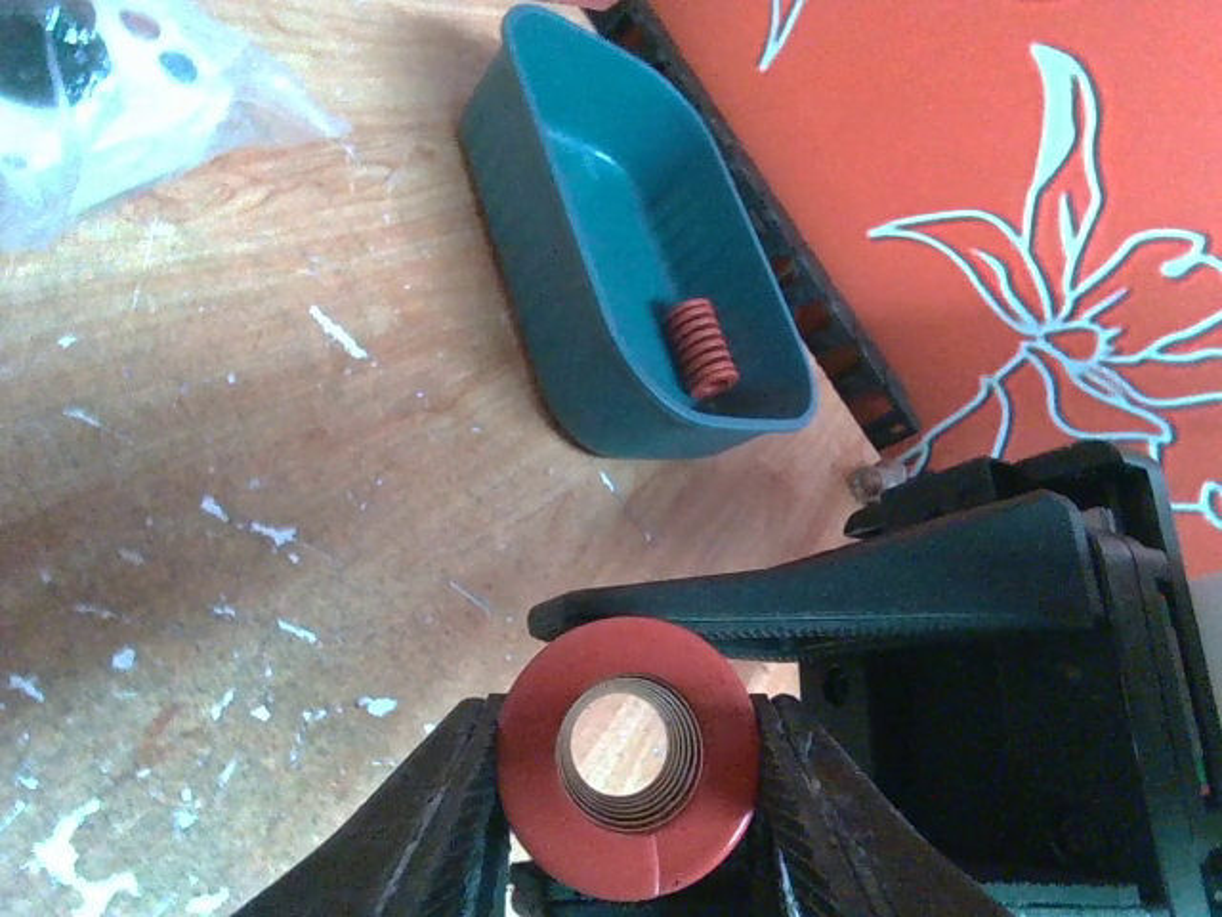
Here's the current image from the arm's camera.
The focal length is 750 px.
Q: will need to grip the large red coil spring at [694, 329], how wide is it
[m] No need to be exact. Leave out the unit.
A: 0.03
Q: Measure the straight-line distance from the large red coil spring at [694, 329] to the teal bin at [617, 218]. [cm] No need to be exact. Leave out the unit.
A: 10
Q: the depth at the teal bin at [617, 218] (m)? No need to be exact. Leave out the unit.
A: 0.47
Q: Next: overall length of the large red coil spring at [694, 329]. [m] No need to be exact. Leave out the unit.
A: 0.06
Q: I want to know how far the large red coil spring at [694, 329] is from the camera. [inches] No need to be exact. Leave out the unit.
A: 17
